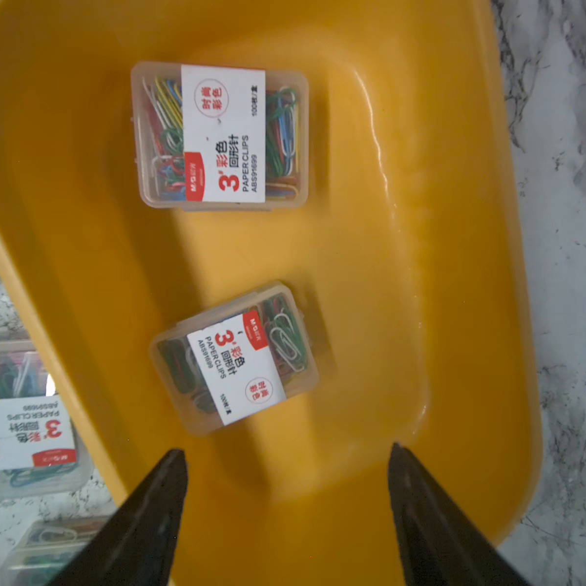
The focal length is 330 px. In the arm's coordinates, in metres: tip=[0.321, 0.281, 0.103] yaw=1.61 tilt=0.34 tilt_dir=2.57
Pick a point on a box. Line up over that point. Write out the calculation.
Box: at (211, 406)
Going straight down, the gripper lands at: (265, 374)
Error right in the picture ~ -0.026 m
Error up in the picture ~ -0.014 m
Picture right, in the arm's axes = (cos(yaw), sin(yaw)) = (cos(1.61), sin(1.61)) = (-0.039, 0.999)
Picture up, in the arm's axes = (-sin(yaw), cos(yaw)) = (-0.999, -0.039)
Move = error right * picture right + error up * picture up = -0.026 * (-0.039, 0.999) + (-0.014) * (-0.999, -0.039) = (0.015, -0.025) m
Goal = tip + move = (0.321, 0.281) + (0.015, -0.025) = (0.336, 0.256) m
Length of the move = sqrt(0.015**2 + (-0.025)**2) = 0.029 m
Lined up to begin with (within 0.02 m)? 0.029 >= 0.02, so no
